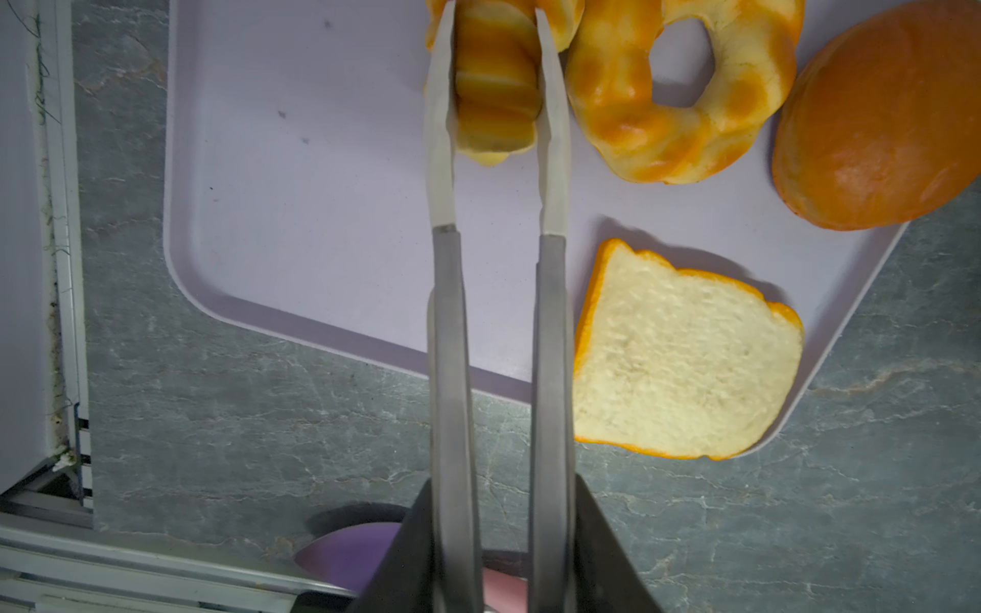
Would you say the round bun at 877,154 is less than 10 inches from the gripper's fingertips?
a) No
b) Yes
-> b
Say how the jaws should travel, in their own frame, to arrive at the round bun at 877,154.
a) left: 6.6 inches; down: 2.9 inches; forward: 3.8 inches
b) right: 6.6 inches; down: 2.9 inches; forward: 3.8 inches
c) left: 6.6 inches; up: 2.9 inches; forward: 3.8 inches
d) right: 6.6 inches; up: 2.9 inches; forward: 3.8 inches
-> d
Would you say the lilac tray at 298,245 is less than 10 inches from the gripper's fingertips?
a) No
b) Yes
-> b
